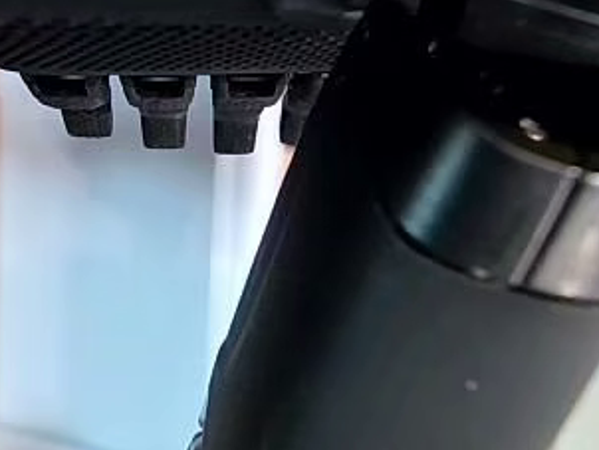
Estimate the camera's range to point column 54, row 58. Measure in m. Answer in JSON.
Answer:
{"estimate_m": 0.088}
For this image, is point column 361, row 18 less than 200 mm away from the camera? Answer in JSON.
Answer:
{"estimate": true}
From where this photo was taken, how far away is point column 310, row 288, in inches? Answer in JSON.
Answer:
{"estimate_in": 2.5}
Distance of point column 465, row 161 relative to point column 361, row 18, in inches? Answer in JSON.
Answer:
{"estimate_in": 0.8}
